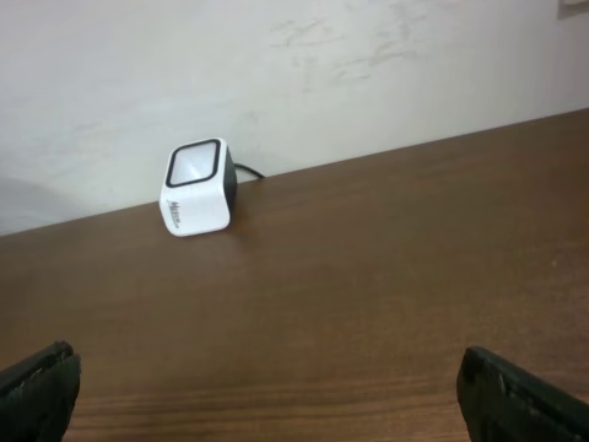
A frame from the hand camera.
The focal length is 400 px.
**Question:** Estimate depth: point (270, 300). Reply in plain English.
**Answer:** Maybe 378 mm.

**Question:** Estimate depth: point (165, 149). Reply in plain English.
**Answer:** Maybe 614 mm.

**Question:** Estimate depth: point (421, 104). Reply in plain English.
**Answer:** Maybe 583 mm.

